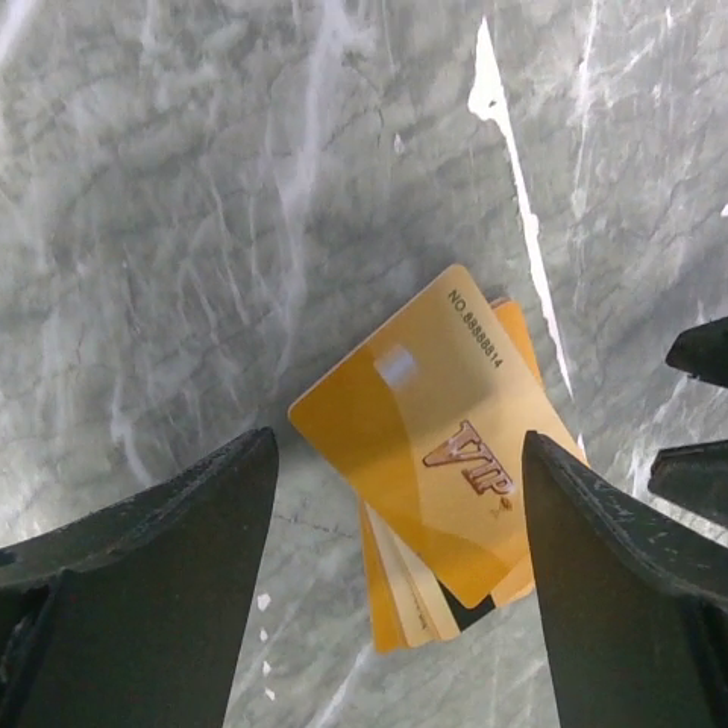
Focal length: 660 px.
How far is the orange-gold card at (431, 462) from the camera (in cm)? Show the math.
Physical size ≈ 5.4 cm
Edge pixels: (375, 512), (533, 374)
Size in the image = √((533 − 375)² + (512 − 374)²) = 210 px
Depth = focal length × physical size ÷ size in the image = 660 × 5.4 ÷ 210 = 17.0 cm
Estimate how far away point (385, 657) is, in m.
0.189
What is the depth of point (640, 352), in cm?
20.0
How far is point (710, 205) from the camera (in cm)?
19.6
